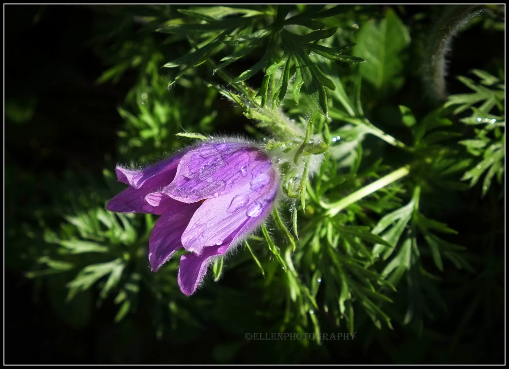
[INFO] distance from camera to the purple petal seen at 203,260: 13.6 cm
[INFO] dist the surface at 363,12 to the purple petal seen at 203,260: 10.7 cm
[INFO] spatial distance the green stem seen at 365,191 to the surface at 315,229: 1.8 cm
